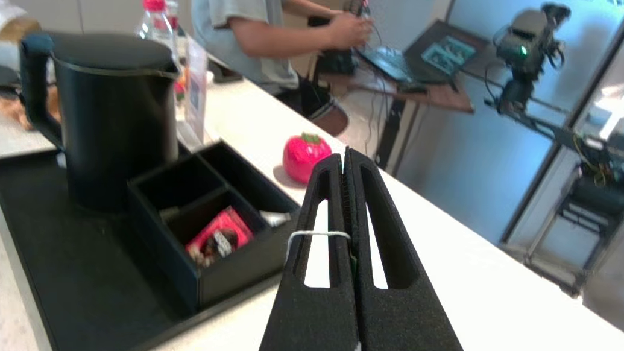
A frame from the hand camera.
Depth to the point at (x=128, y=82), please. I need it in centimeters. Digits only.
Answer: 39.6
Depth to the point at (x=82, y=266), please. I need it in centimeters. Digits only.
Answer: 39.9
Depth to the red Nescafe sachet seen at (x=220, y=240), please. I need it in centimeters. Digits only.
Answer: 39.6
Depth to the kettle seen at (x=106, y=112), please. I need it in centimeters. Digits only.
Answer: 40.2
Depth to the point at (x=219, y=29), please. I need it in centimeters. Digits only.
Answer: 116.6
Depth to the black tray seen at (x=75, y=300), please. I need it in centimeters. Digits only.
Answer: 36.5
